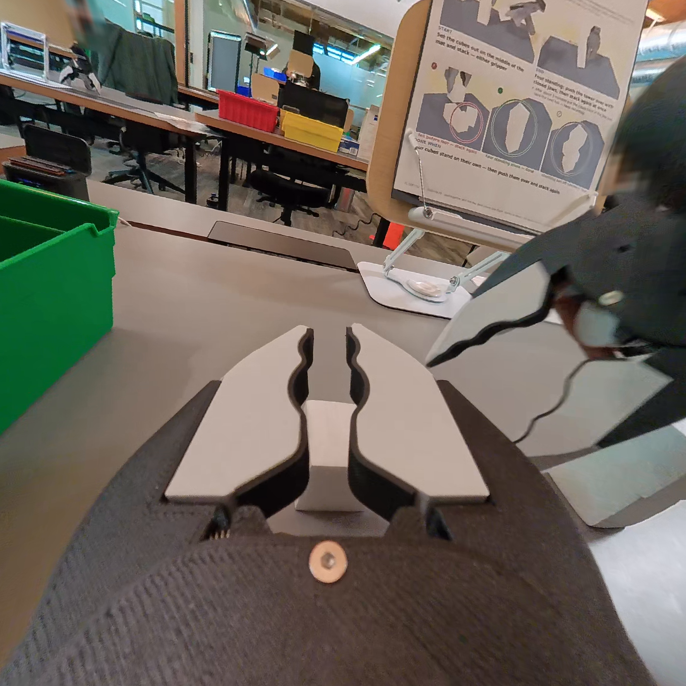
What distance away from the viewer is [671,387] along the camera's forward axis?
134mm

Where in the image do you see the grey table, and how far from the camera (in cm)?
(203, 319), 32.2 cm

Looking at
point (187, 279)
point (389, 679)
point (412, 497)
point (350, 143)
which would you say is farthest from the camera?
point (350, 143)

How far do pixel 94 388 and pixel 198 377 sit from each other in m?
0.070

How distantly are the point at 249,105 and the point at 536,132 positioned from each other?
1.533m

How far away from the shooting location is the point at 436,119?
0.374 m

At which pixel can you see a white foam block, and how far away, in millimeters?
(613, 489), 235 millimeters

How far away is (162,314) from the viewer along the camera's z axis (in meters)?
0.310

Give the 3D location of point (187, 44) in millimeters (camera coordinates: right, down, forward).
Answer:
(-2190, -4196, 4400)

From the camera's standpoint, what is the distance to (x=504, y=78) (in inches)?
15.10

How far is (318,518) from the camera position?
194 mm

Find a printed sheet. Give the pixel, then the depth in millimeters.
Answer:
(505, 98), 388 millimeters

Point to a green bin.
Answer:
(34, 299)

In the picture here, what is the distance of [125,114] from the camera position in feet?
4.287

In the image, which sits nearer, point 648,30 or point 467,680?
point 467,680

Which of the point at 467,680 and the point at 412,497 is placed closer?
the point at 467,680

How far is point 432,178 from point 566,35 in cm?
23.8

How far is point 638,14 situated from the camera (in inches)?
16.39

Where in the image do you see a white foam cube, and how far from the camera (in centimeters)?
[330, 460], 17.3 centimeters

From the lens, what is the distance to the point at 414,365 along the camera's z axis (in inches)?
3.97

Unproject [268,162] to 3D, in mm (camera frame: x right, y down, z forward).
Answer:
(-405, -964, 1676)

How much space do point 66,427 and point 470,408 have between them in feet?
0.786
